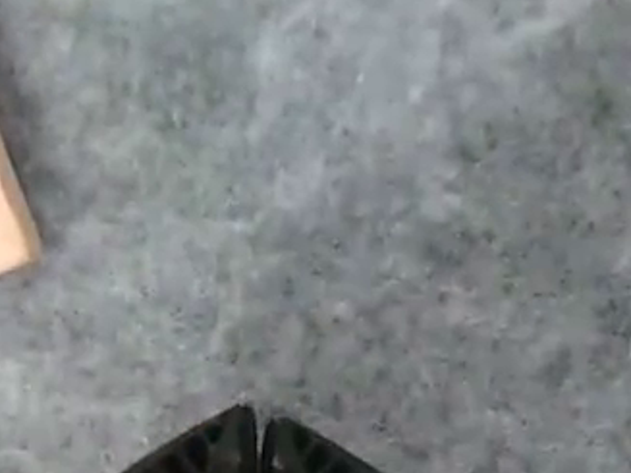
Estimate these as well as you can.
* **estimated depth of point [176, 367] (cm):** 13.4
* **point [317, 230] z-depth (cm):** 13.5
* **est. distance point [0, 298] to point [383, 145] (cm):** 6.2
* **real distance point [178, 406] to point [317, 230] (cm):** 3.5
